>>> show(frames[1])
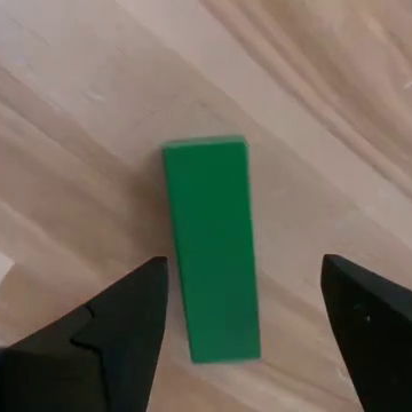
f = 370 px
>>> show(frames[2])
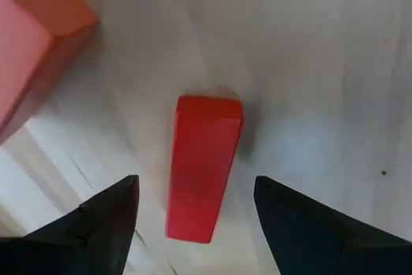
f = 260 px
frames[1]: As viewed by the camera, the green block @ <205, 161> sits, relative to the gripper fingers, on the left.
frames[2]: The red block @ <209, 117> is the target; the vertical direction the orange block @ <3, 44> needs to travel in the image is down.
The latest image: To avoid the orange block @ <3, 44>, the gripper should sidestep right.
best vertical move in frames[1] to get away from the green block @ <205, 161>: down
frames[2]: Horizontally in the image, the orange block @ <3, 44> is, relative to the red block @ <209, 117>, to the left.
